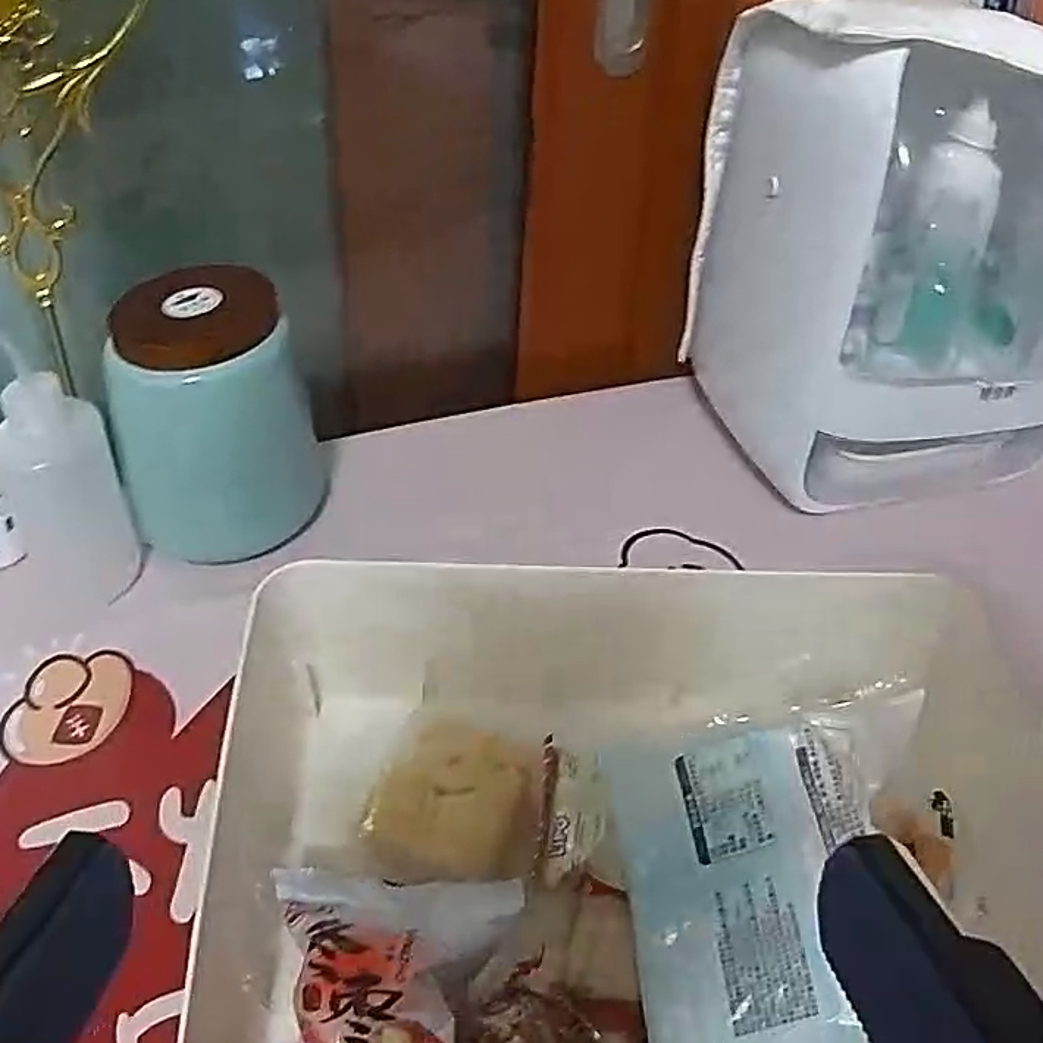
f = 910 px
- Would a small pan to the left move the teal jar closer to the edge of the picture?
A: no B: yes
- A
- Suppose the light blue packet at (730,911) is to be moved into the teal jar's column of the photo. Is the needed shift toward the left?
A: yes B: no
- A
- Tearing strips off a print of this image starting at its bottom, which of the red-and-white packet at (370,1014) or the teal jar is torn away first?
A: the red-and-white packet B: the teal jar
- A
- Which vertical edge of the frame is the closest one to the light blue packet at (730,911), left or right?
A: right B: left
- A
